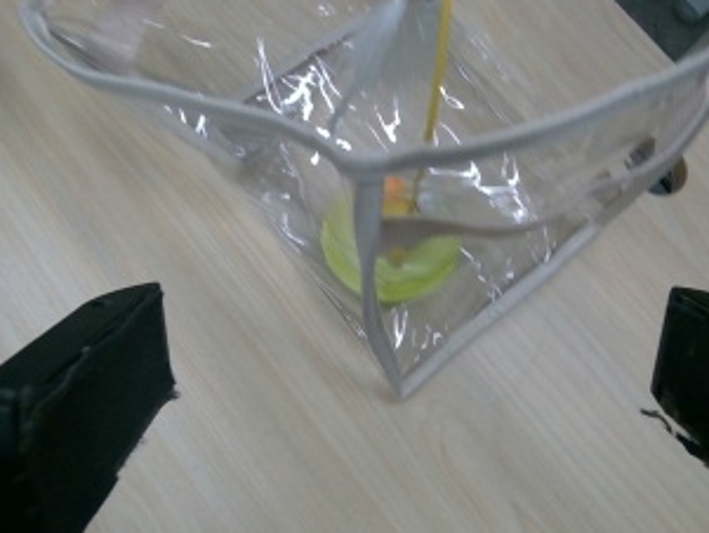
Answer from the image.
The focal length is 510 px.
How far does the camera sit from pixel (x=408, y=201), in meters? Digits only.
0.372
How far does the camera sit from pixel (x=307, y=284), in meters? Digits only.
0.354
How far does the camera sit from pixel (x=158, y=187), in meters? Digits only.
0.365
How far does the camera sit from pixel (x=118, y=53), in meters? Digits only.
0.299
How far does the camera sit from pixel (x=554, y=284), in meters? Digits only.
0.365
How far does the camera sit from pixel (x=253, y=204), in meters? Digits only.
0.366
